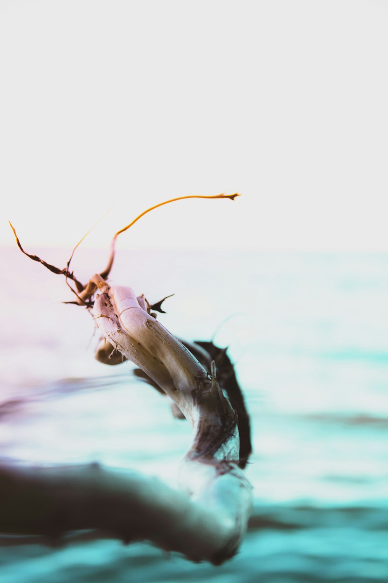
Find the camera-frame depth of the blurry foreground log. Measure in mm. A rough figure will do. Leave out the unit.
623

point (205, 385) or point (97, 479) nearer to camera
point (97, 479)

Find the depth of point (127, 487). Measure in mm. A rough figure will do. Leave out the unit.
622

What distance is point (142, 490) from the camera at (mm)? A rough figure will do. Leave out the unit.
626

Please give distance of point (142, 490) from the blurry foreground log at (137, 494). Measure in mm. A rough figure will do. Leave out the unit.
5

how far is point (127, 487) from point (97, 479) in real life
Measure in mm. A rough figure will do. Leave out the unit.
23

